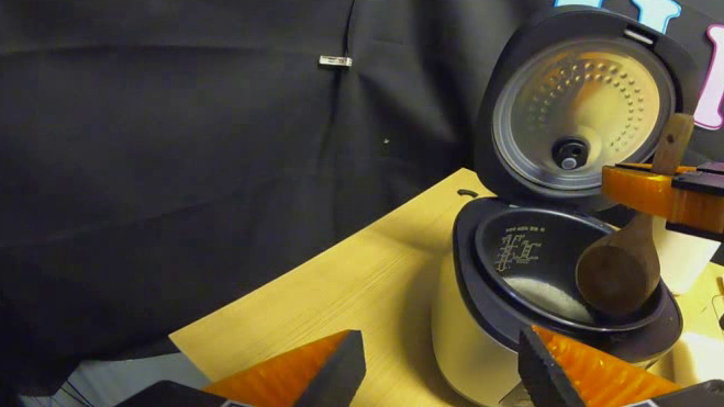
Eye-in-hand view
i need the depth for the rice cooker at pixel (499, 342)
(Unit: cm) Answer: 20.8cm
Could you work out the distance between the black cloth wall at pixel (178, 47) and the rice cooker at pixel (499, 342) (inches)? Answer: 27.8in
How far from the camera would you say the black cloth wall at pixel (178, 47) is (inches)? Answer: 21.3in
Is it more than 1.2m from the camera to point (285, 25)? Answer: nope
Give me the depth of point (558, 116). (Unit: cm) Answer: 30.7cm
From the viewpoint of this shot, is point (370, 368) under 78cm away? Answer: yep
